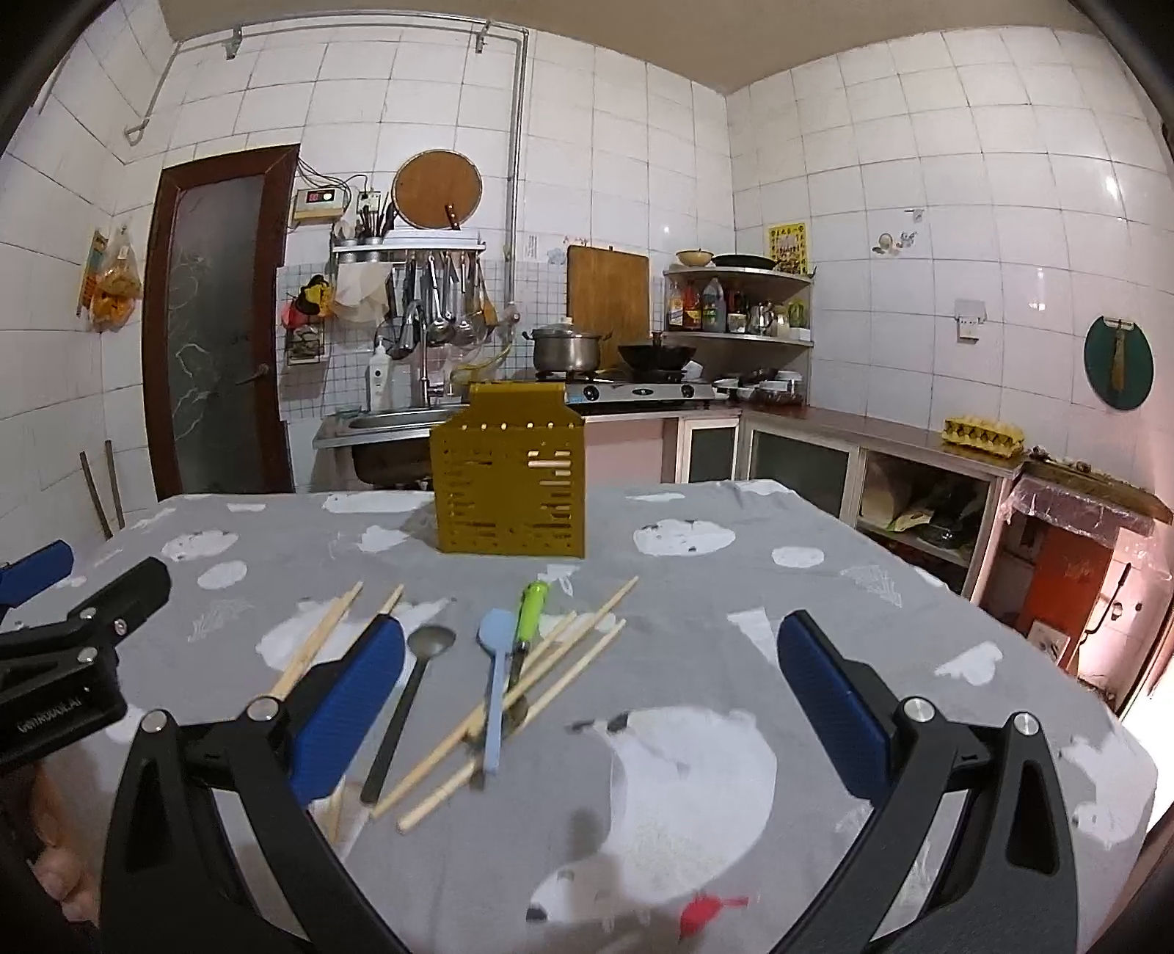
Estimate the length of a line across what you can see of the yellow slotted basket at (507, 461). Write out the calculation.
Actual span ≈ 14.8 cm
Edge pixels: (432, 469), (584, 469)
Span in the image = 584 - 432 = 152 px
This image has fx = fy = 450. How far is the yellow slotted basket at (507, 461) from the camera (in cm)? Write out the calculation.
Depth = focal length · actual span / span in the image = 450 · 14.8 / 152 = 43.8 cm
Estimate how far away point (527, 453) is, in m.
0.418
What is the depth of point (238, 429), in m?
1.336
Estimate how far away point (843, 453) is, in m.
1.326
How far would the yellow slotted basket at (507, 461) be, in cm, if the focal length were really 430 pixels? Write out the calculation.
Depth = focal length · actual span / span in the image = 430 · 14.8 / 152 = 41.9 cm
